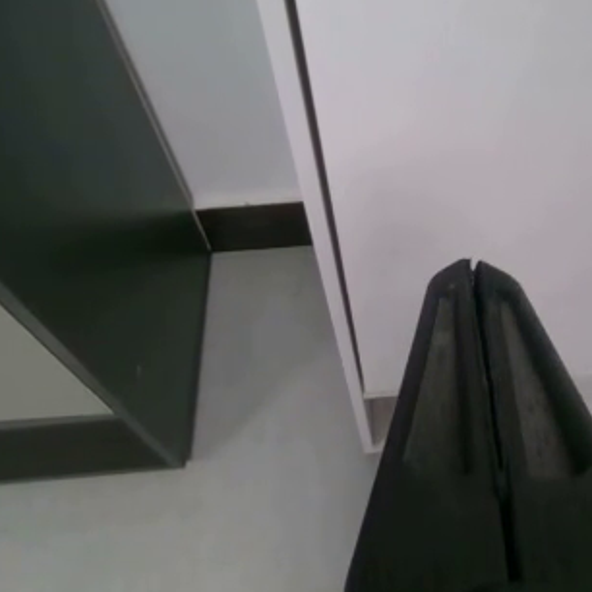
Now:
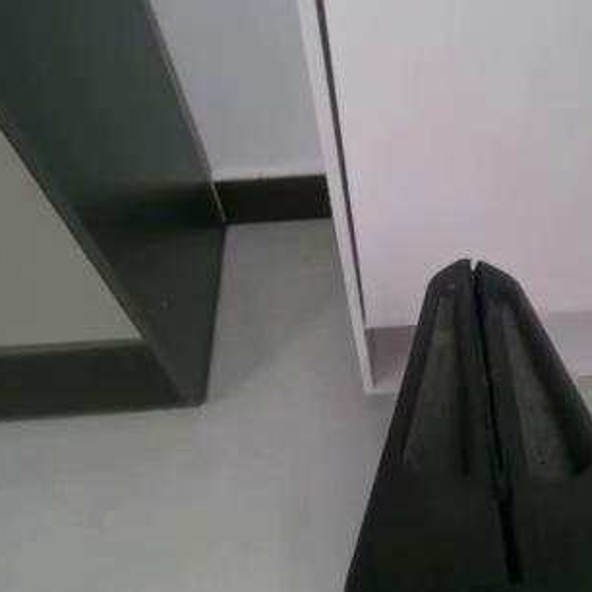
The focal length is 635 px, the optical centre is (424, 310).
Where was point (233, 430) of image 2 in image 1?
[220, 492]
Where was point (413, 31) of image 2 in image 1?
[425, 112]
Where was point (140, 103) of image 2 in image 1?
[105, 143]
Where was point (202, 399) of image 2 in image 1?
[186, 458]
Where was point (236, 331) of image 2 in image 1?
[223, 376]
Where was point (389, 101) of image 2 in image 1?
[395, 184]
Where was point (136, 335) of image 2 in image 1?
[107, 408]
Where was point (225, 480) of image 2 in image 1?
[212, 551]
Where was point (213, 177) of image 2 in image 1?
[195, 205]
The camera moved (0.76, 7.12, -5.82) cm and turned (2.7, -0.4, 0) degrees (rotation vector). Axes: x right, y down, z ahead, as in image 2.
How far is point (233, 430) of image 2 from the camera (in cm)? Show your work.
Same point in image 1: (220, 492)
Lens distortion: small
With the camera's turn undone = (220, 492) rotated by (-2.7, 0.4, 0) degrees = (222, 524)
Shift in y = 524 − 430 = 94 px
Pixels from centre = 524 − 310 = 214 px
Depth = (focal length × move down − pixels from centre × move ahead) / shift = (635 × 7.12 − 214 × (-5.82)) / 94 = (4521.2 − (-1245.48)) / 94 = 5766.68 / 94 = 61.3 cm
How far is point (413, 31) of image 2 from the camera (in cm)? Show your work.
Same point in image 1: (425, 112)
Lens distortion: small
With the camera's turn undone = (425, 112) rotated by (-2.7, 0.4, 0) degrees = (429, 144)
Shift in y = 144 − 31 = 113 px
Pixels from centre = 144 − 310 = -166 px
Depth = (focal length × move down − pixels from centre × move ahead) / shift = (635 × 7.12 − (-166) × (-5.82)) / 113 = (4521.2 − 966.12) / 113 = 3555.08 / 113 = 31.5 cm
